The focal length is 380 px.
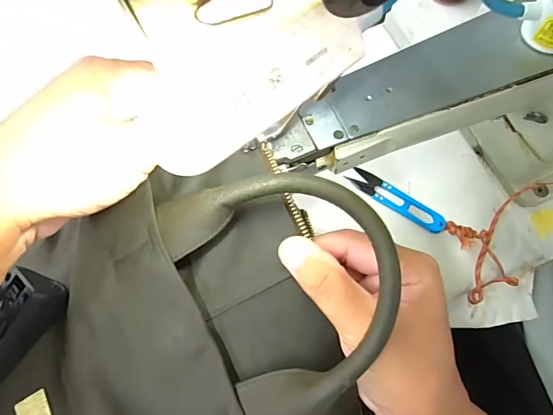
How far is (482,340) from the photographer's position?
1.425ft

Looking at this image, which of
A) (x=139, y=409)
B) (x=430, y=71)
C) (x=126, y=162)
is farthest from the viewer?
(x=430, y=71)

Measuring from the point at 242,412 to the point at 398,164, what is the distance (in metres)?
0.265

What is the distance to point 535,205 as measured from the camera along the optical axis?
1.218 feet

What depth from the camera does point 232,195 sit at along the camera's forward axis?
196mm

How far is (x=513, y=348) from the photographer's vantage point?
437 millimetres

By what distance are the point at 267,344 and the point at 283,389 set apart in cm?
2.8

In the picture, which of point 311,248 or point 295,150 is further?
point 295,150

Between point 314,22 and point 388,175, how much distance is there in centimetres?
27.4

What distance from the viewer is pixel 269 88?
0.116m

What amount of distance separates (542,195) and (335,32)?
1.145ft

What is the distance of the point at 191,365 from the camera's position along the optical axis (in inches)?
8.27

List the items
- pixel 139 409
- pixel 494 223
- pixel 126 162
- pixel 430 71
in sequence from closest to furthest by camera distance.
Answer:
1. pixel 126 162
2. pixel 139 409
3. pixel 430 71
4. pixel 494 223

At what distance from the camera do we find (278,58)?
0.374 ft

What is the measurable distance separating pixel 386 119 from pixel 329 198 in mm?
87

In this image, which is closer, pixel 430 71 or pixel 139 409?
pixel 139 409

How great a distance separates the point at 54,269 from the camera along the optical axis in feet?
0.821

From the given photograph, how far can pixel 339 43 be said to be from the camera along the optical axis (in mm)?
123

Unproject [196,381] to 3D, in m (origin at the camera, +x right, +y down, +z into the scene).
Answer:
(-0.043, 0.094, 0.210)

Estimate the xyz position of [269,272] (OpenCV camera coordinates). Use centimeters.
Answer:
(-0.4, 3.7, 21.5)

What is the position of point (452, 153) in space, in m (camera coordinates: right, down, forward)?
(0.173, -0.053, 0.368)

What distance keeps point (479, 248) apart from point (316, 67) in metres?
0.280

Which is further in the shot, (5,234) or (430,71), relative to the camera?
(430,71)
